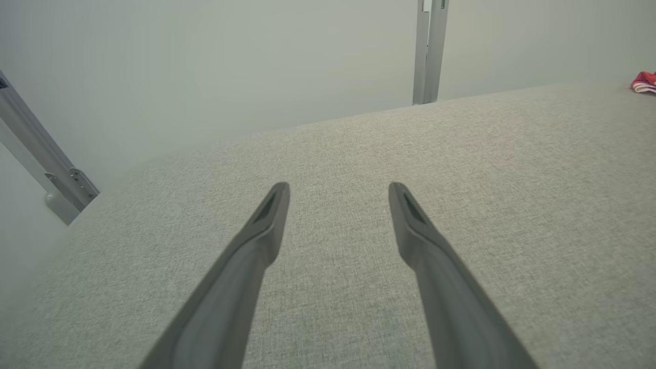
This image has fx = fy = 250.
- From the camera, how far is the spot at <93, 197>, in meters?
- It's roughly 0.718 meters from the lens.
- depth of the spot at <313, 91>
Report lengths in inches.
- Approximately 25.6 inches.
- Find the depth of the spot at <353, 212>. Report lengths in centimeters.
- About 21.3 centimeters from the camera.
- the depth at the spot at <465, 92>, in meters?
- Somewhere near 0.704 meters.
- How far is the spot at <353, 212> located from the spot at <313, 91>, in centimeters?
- Around 50.7 centimeters.
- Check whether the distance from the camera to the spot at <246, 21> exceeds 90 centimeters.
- No.
